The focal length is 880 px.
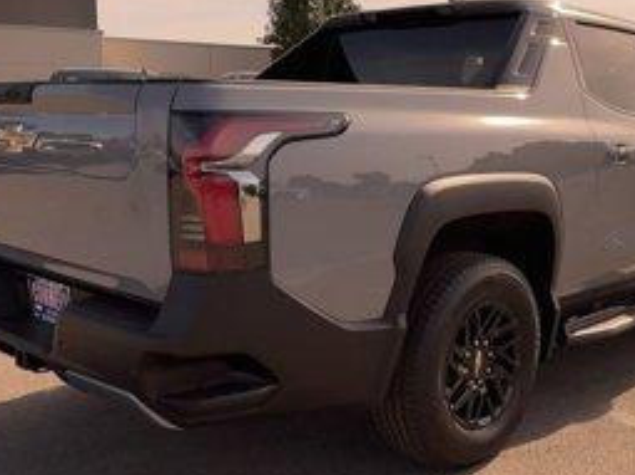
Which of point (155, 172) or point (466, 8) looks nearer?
point (155, 172)

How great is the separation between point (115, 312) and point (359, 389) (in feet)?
2.69

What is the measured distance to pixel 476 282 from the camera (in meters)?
3.24

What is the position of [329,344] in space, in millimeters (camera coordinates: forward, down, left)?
(2826, 341, -47)

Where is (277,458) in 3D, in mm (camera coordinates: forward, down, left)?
(3664, 905, 150)

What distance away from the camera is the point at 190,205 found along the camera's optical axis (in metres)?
2.60

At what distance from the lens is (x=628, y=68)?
4334 mm

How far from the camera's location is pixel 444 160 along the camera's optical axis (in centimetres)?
307

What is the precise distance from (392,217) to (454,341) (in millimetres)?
644

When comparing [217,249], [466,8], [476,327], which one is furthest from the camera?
[466,8]

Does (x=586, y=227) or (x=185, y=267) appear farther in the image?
(x=586, y=227)

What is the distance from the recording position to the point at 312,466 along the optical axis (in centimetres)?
357

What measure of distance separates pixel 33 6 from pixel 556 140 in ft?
209

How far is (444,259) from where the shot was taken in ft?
10.8

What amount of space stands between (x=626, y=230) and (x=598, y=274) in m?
0.30

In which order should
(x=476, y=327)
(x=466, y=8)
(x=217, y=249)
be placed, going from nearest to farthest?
(x=217, y=249) < (x=476, y=327) < (x=466, y=8)

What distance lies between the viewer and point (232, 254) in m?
2.60

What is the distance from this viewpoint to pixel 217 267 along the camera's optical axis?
2597 millimetres

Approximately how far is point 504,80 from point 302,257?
1401 millimetres

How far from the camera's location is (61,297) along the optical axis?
126 inches

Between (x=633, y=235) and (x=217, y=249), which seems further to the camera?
(x=633, y=235)

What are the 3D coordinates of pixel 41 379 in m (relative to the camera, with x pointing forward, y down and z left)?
(4.80, 0.73, 1.40)

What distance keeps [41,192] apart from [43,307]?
0.42 meters
